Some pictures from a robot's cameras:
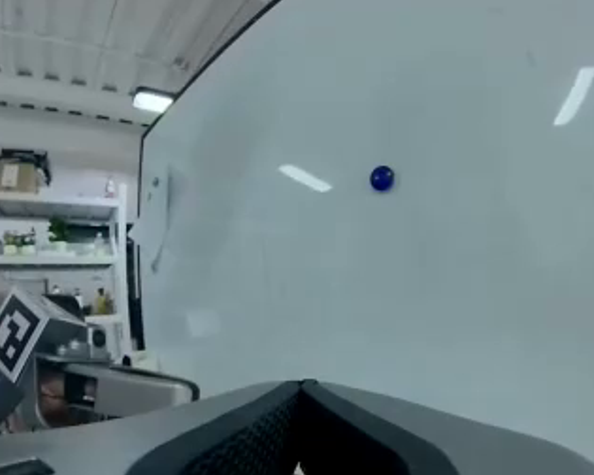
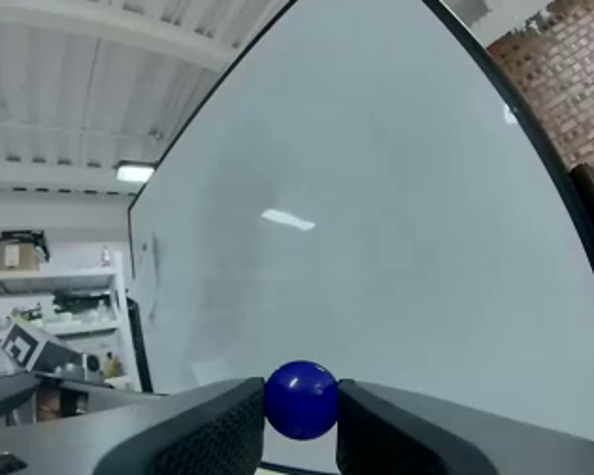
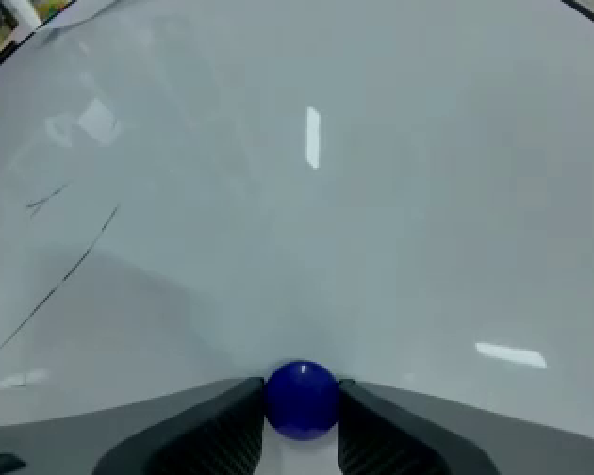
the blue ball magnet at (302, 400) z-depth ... 0.096 m.
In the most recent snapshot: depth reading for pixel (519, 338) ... 0.106 m.
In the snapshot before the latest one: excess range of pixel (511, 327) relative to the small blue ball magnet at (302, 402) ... 0.177 m.
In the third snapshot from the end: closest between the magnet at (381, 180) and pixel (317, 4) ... The magnet at (381, 180).
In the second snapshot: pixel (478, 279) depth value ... 0.307 m.
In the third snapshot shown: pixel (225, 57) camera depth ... 0.203 m.
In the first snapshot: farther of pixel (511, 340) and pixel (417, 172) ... Pixel (417, 172).
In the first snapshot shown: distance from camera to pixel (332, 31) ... 0.417 m.
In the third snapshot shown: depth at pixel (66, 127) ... 0.213 m.
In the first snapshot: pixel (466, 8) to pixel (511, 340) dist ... 0.405 m.
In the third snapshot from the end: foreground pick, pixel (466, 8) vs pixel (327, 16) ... Pixel (466, 8).
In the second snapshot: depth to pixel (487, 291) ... 0.298 m.
